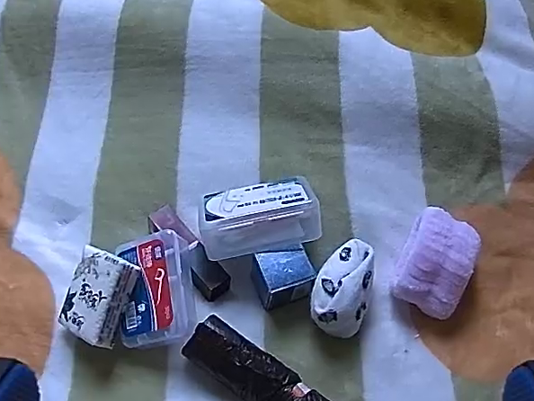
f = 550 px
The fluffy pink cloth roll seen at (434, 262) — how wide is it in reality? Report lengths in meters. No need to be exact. 0.06 m
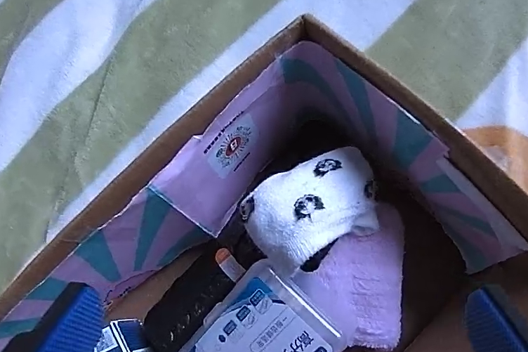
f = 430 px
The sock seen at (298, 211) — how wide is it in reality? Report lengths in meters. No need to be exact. 0.04 m
